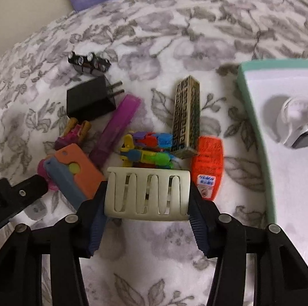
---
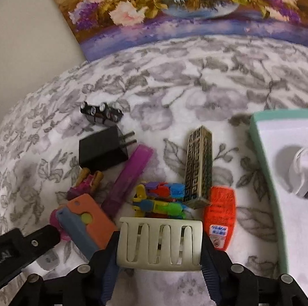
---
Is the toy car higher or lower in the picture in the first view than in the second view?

higher

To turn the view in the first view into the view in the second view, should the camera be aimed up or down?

up

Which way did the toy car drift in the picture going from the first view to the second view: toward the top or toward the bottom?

toward the bottom

